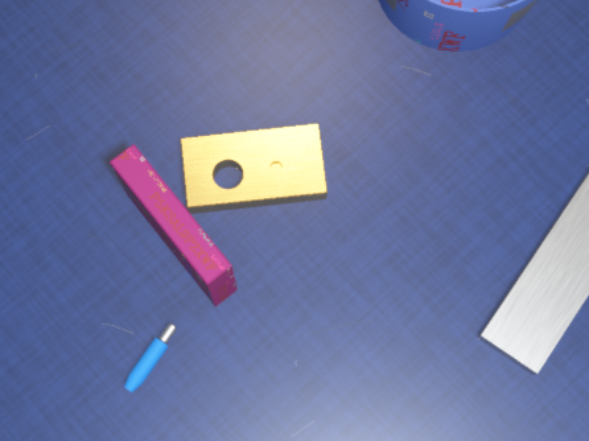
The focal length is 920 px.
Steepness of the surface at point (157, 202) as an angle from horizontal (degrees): 0 degrees
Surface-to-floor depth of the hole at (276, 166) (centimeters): 0.4cm
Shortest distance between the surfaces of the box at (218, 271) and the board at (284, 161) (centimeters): 0.6cm
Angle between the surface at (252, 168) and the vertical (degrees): 90 degrees
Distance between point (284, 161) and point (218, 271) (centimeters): 9.2cm
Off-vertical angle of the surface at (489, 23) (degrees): 3 degrees
